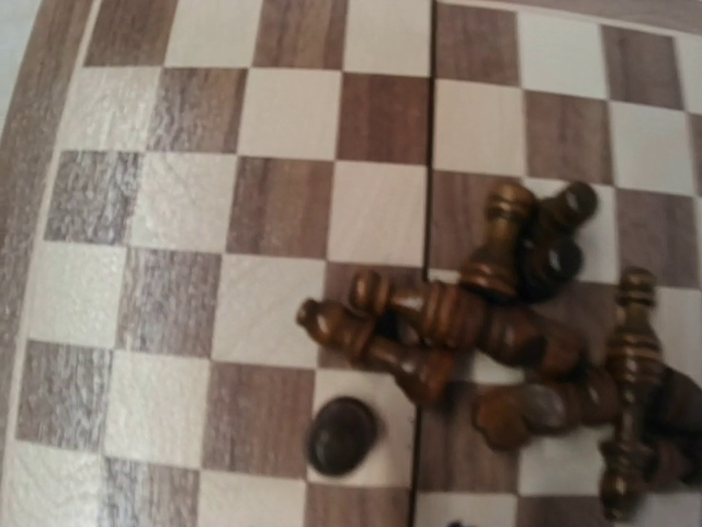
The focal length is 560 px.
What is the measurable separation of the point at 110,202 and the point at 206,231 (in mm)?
33

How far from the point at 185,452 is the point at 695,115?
0.196m

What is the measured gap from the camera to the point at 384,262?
0.522 ft

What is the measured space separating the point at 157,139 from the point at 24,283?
0.201ft

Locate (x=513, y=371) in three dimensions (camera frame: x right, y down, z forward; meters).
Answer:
(0.047, 0.030, 0.152)

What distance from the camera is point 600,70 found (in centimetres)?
17.3

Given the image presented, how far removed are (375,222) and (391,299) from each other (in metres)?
0.028

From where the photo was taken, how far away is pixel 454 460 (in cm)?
14.7

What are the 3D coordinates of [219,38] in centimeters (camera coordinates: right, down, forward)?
(-4.2, -7.4, 17.6)

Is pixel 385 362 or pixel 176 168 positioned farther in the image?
pixel 176 168

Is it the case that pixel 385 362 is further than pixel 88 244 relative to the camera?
No

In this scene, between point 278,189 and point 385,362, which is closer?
point 385,362

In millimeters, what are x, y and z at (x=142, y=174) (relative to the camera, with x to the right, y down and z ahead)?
(-63, -28, 166)

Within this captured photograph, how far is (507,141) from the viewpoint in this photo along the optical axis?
0.167 meters

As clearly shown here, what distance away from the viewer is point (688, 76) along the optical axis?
17.3 cm

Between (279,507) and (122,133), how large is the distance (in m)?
0.123

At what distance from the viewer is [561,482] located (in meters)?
0.145

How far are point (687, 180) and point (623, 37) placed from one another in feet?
0.180

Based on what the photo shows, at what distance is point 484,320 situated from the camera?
0.139m

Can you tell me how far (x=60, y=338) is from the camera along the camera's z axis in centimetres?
15.6

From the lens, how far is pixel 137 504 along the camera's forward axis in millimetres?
145
